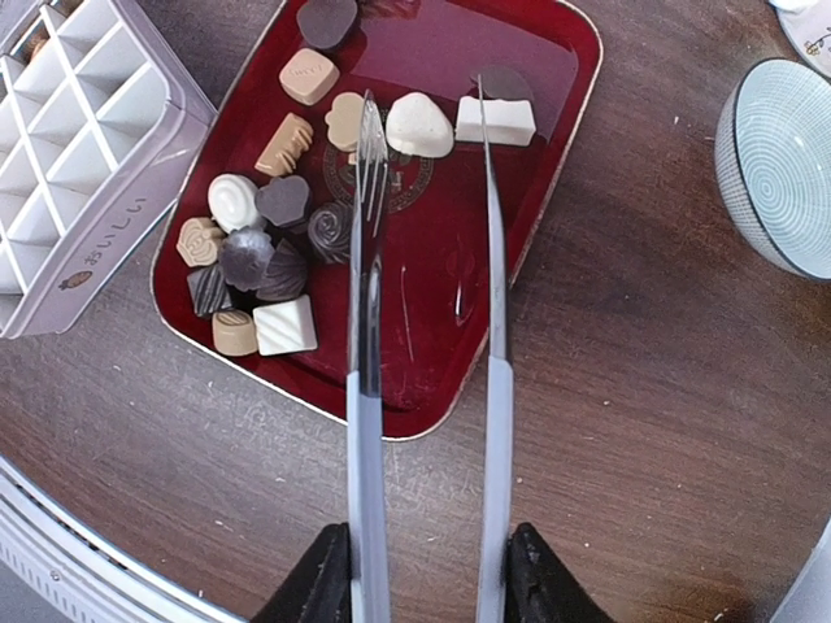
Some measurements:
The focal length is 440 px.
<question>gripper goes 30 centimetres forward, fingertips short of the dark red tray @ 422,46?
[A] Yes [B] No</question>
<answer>B</answer>
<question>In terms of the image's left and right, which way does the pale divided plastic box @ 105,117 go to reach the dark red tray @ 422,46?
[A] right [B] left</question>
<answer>A</answer>
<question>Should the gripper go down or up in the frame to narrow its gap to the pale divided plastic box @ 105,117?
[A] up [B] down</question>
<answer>A</answer>
